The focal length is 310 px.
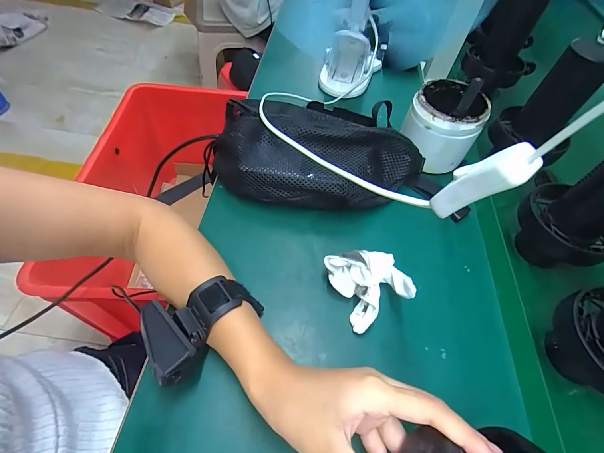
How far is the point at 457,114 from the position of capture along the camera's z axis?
0.365m

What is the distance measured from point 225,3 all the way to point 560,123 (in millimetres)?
1055

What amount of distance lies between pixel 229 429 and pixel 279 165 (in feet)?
0.852

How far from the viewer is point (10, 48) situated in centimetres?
146.8

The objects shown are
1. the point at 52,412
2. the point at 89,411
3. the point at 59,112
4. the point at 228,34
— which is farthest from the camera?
the point at 59,112

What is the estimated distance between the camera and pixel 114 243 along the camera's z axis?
28.4 cm

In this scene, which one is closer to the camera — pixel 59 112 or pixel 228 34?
pixel 228 34

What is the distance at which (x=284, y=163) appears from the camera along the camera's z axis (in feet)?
1.171

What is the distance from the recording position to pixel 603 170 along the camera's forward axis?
299mm

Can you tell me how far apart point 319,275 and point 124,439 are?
22.1cm

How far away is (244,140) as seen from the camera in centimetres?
37.3

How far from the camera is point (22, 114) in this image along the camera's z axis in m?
1.330

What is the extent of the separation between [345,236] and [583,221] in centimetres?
24.7

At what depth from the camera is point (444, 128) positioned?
1.250 feet

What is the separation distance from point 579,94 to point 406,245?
26.2cm

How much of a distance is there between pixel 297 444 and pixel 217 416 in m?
0.099

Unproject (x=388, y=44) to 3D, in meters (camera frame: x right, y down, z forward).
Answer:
(0.150, -0.317, 0.547)

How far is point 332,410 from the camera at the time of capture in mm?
198

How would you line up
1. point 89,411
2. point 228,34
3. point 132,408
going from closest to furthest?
1. point 132,408
2. point 89,411
3. point 228,34

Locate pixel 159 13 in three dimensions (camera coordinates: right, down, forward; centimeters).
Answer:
(-80.3, -120.2, 177.9)

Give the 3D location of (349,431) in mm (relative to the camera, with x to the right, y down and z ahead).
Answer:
(30, 129, 198)

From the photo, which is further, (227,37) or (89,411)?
(227,37)

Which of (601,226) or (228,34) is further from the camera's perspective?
(228,34)
